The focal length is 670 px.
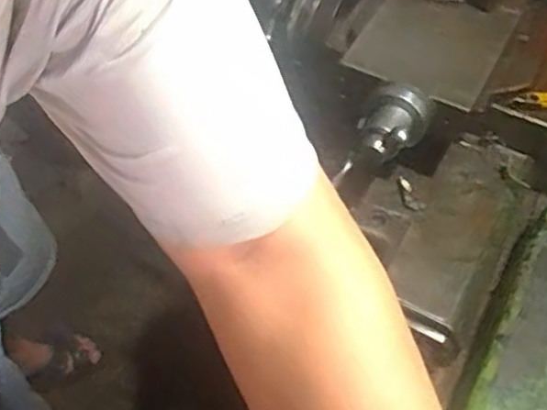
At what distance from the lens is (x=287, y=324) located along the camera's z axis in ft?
1.022

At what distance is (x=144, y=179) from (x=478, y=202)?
0.517m

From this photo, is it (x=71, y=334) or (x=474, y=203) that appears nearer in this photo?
(x=474, y=203)

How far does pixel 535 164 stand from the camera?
2.532 ft

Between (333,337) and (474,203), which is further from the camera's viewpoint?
(474,203)

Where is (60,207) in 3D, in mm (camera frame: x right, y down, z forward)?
(-497, 7, 1551)

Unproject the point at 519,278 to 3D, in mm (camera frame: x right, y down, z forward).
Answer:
(229, 68, 637)

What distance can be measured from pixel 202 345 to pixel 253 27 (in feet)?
4.265

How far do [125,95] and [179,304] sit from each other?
132.3 centimetres

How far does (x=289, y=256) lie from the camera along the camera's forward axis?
307 millimetres

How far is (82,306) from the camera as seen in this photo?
152.3 cm

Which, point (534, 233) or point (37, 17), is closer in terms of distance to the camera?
point (37, 17)

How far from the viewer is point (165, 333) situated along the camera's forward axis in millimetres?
1526

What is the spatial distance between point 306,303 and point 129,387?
126.3 cm

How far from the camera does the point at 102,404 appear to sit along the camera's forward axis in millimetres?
1447

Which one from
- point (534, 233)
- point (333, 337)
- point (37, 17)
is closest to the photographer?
point (37, 17)

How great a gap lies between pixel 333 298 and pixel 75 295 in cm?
131.9

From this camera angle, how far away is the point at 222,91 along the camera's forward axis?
11.41 inches

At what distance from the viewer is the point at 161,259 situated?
5.160 feet

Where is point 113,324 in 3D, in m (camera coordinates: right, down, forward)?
(-0.365, 0.272, 1.523)

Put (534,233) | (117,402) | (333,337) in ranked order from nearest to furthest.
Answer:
(333,337) → (534,233) → (117,402)

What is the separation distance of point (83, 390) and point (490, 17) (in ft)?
3.720

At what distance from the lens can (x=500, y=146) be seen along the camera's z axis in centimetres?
78.0
